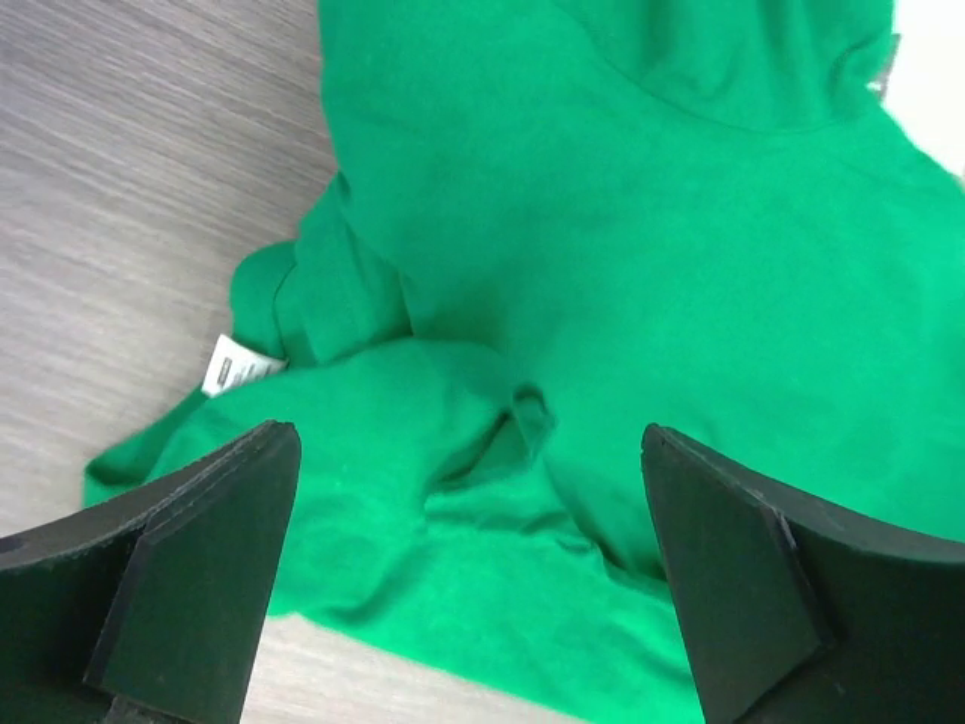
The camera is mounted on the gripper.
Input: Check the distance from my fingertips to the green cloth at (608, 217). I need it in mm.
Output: 104 millimetres.
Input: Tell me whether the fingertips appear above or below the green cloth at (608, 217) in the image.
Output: Below.
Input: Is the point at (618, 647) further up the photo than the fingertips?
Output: No.
